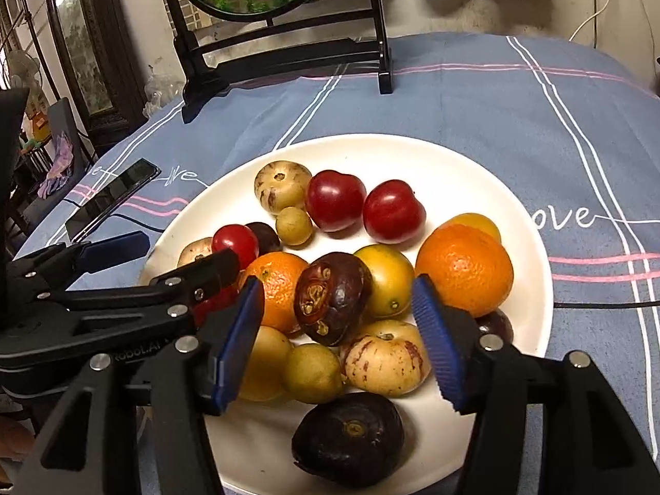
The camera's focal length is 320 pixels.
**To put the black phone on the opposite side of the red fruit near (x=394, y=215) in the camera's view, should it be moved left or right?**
Right

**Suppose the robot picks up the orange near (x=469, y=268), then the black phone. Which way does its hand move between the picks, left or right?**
Left

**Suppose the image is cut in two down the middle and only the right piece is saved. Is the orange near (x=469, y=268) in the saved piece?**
Yes

